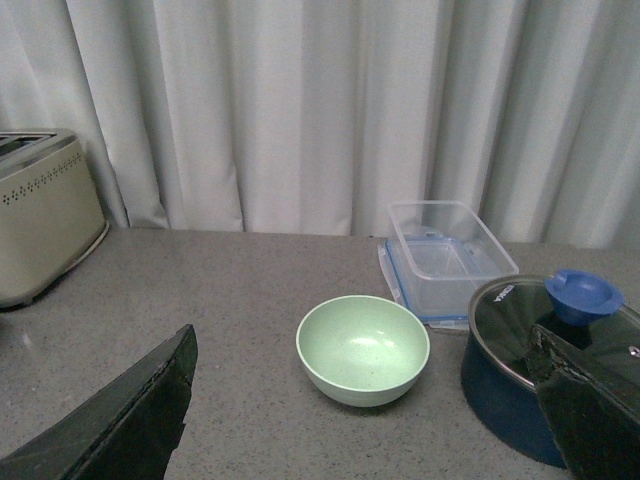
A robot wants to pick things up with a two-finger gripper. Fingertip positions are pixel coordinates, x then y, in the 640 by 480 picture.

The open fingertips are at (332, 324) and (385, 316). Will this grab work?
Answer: No

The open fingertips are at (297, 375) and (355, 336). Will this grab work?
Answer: No

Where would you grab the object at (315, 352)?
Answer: [[289, 357], [368, 363]]

